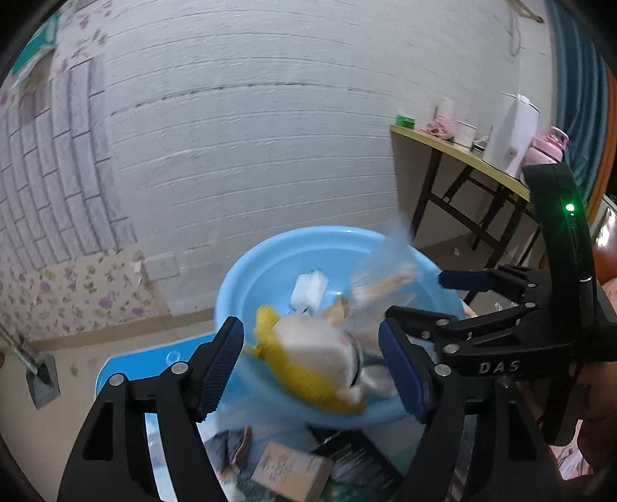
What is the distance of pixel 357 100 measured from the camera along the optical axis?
1.988 ft

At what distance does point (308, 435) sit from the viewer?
19.1 cm

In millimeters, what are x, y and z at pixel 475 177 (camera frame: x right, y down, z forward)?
(692, -337, 771)

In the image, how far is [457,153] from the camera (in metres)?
0.511

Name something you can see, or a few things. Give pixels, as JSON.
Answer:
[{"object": "cardboard box", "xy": [293, 467]}]

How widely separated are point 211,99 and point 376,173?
0.614 metres

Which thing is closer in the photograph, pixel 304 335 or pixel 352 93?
pixel 304 335

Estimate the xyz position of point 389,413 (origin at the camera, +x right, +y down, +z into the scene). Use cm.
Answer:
(5.5, 10.8, 13.3)

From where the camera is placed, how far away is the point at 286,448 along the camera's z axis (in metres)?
0.159

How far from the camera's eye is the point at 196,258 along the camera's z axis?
2.381 feet

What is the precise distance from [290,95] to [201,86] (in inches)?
9.51

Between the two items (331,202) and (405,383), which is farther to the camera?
(331,202)

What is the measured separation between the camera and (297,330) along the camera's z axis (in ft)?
0.503

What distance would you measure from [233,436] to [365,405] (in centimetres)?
13.1

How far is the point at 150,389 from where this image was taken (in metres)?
0.060

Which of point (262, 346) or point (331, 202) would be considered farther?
point (331, 202)

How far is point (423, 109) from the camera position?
0.700 metres

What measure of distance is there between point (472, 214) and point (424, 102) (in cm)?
93.8
